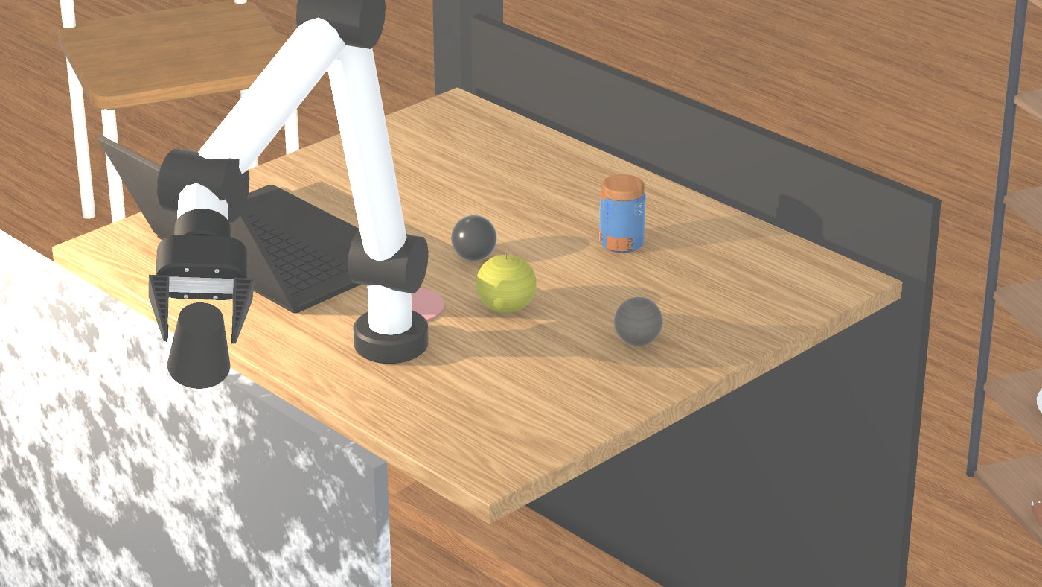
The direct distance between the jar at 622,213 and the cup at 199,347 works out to 3.1 ft.
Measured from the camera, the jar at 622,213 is 11.2 ft away.
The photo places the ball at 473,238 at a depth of 11.1 ft.
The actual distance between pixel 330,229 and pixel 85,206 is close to 6.3 ft.
